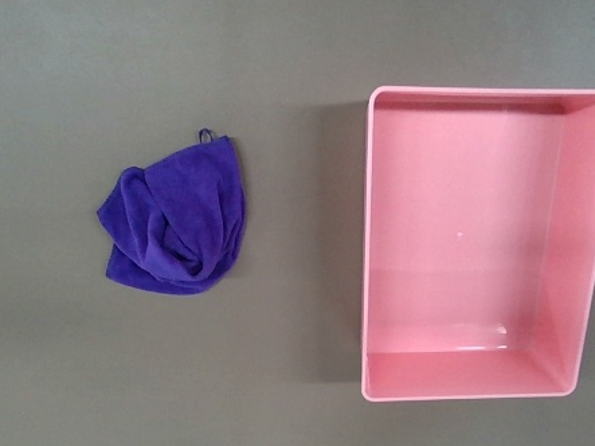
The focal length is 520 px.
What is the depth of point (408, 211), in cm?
59.6
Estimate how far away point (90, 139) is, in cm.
55.5
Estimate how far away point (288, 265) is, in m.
0.614
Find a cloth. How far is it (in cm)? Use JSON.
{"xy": [172, 214], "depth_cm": 55.8}
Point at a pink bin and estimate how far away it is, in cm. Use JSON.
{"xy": [488, 187], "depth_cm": 59.2}
